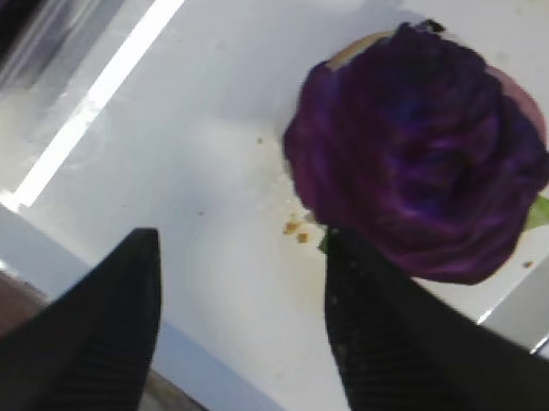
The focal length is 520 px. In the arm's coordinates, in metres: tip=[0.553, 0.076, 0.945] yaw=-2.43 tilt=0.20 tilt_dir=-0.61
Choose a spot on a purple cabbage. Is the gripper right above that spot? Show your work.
Purple cabbage: at (419, 148)
Spot straight below the gripper: (252, 164)
Offset right in the picture ≈ 0.057 m
Offset up in the picture ≈ 0.016 m
Picture right, in the arm's axes = (cos(yaw), sin(yaw)) = (cos(-2.43), sin(-2.43)) = (-0.757, -0.653)
Picture up, in the arm's axes = (-sin(yaw), cos(yaw)) = (0.653, -0.757)
Move = offset right × picture right + offset up × picture up = 0.057 × (-0.757, -0.653) + 0.016 × (0.653, -0.757) = (-0.033, -0.049) m
Goal = tip + move = (0.553, 0.076) + (-0.033, -0.049) = (0.520, 0.027) m
Distance to move = √((-0.033)² + (-0.049)²) = 0.059 m
Lined up (within 0.02 m)? 0.059 ≥ 0.02, so no
